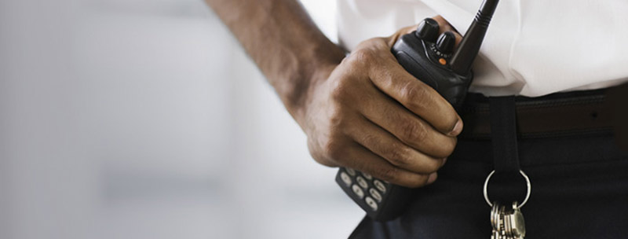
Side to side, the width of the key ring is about 3.5 cm.
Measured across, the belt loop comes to 1.9 cm.
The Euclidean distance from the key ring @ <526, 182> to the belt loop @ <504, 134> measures 4.1 cm.
